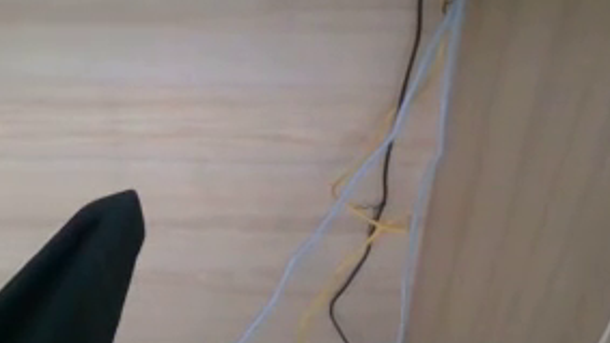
- From the surface at column 5, row 35, how far is the surface at column 48, row 106, in centimetres? Digits only.
= 9.8
- From the surface at column 352, row 113, how far is the surface at column 106, row 39, in centimetres? Digits only.
= 29.6
- From the surface at column 113, row 33, how far is the surface at column 486, row 5, in centimetres? Digits only.
= 41.5
